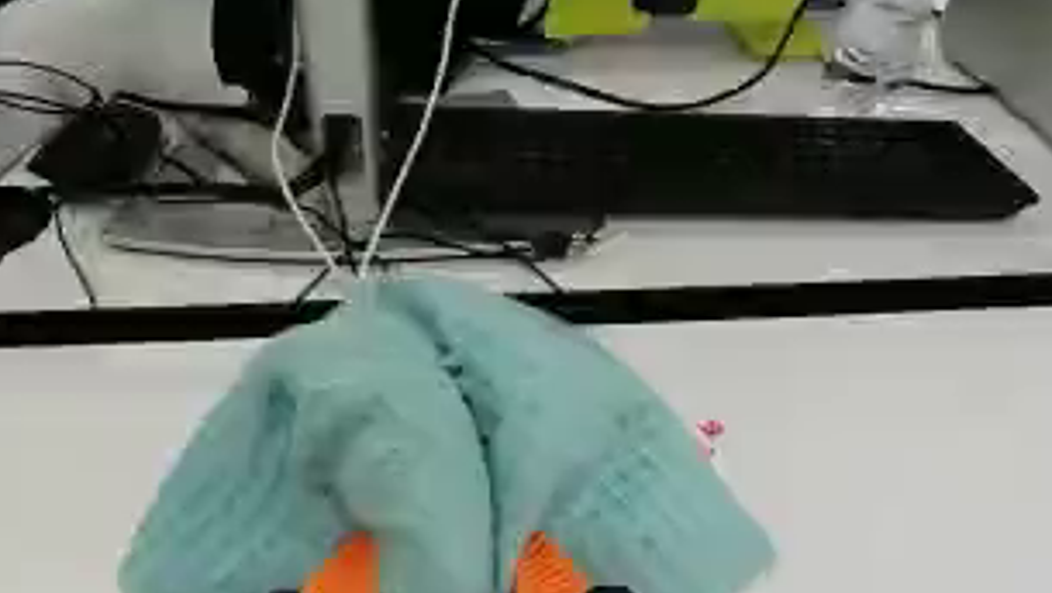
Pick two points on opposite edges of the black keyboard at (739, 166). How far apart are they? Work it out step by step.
Real size: about 41.3 cm
Edge pixels: (420, 158), (1013, 174)
Size in the image = sqrt((1013 - 420)^2 + (174 - 158)^2) = 593 px
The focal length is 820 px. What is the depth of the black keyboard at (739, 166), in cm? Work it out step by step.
Distance = focal length * real size / size in the image = 820 * 41.3 / 593 = 57.1 cm
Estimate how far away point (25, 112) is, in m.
0.589
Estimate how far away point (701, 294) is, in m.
0.524
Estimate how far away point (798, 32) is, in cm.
75.1
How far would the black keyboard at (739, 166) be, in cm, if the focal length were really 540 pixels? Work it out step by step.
Distance = focal length * real size / size in the image = 540 * 41.3 / 593 = 37.6 cm
